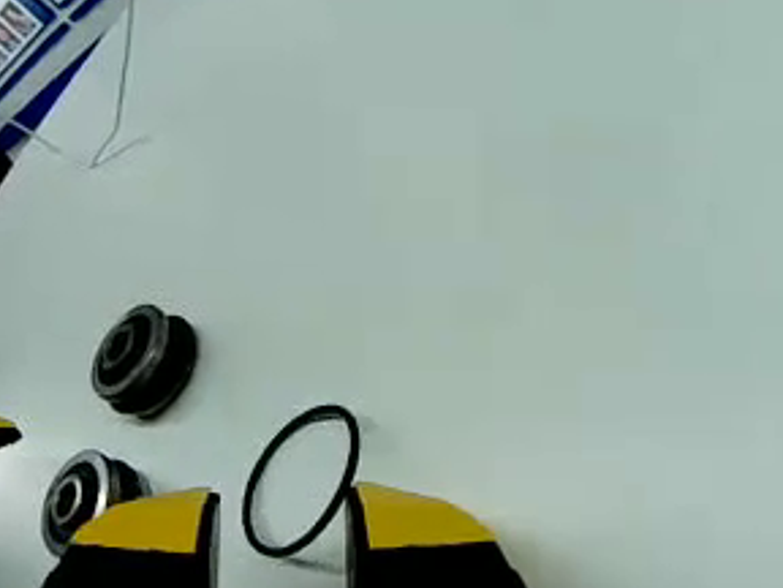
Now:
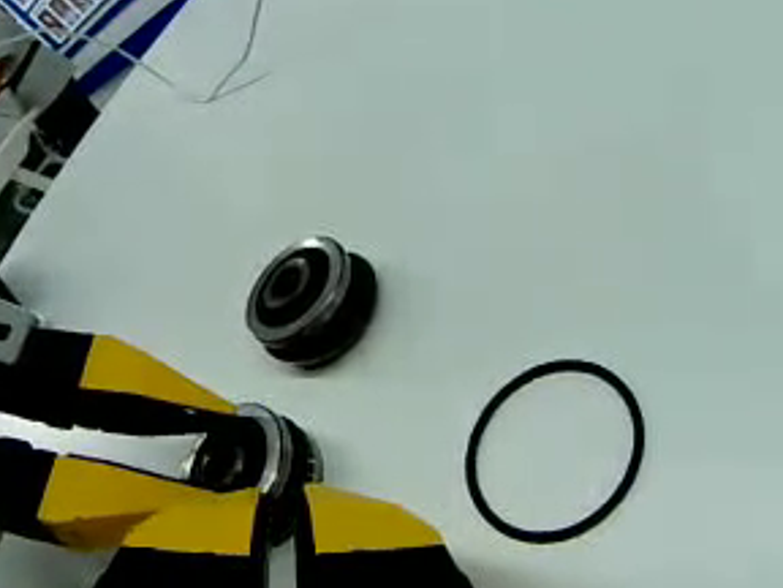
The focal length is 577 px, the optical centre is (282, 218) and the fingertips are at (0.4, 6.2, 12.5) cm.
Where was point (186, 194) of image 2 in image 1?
[66, 262]
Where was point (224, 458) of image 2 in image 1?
[68, 497]
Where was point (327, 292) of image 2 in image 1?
[148, 352]
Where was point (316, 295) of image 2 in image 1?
[140, 355]
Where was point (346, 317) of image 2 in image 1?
[168, 372]
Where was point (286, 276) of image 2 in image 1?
[118, 340]
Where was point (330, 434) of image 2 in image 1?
[156, 472]
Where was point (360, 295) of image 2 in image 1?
[179, 352]
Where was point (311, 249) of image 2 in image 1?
[138, 315]
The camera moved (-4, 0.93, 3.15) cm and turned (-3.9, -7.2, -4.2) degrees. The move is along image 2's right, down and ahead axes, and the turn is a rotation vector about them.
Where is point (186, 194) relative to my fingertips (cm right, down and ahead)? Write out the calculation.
Same point in image 1: (66, 262)
Lens distortion: too large to triangulate
Estimated depth ~ 36.0 cm
Right of the camera = (x - centre x) * depth / focal length = (186 - 282) * 36.0 / 577 = -6.0 cm
Down from the camera = (y - centre y) * depth / focal length = (194 - 218) * 36.0 / 577 = -1.5 cm
From the fingertips = (right, down, depth) - fingertips = (-6.0, -1.5, 36.0) - (0.4, 6.2, 12.5) = (-6.4, -7.7, 23.5) cm
Between the fingers? no
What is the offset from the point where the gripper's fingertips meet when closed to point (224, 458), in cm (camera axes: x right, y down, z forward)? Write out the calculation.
Same point in image 1: (68, 497)
Lens distortion: too large to triangulate
Estimated depth ~ 15.2 cm
Right of the camera ~ -1.6 cm
Down from the camera ~ 6.7 cm
From the fingertips = (right, down, depth) - fingertips = (-1.6, 6.7, 15.2) - (0.4, 6.2, 12.5) = (-2.0, 0.5, 2.7) cm
Between the fingers? no
